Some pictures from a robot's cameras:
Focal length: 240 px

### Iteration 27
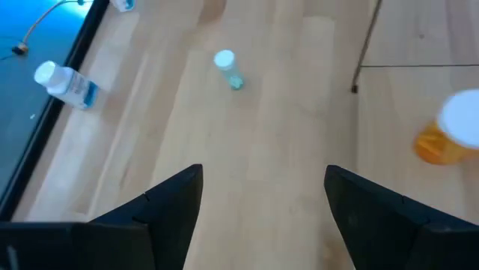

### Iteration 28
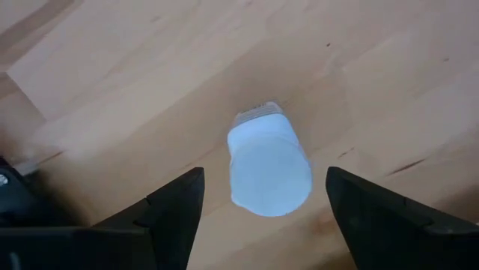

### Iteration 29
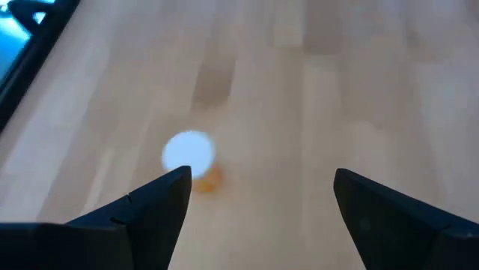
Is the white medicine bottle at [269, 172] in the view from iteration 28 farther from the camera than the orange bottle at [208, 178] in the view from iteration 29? No.
